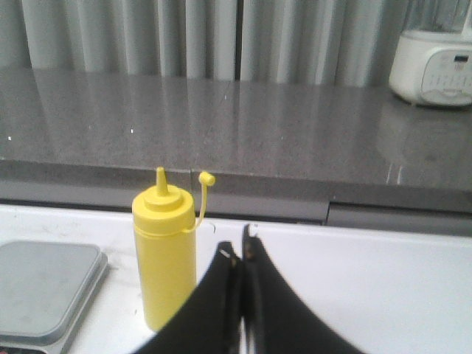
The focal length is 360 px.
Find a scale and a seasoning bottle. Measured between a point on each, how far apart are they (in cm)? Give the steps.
Scale: at (44, 291), depth ≈ 41.4 cm
Seasoning bottle: at (166, 251), depth ≈ 35.5 cm
Offset across the image ≈ 15.9 cm
Depth offset = 41.4 - 35.5 = 5.9 cm
Total distance = √(offset across the image² + depth offset²) = √(15.9² + 5.9²) = 17.0 cm
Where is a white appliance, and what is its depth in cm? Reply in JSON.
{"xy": [433, 66], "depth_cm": 85.4}
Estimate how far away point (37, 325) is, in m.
0.376
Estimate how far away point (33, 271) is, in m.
0.441
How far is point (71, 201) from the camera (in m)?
0.632
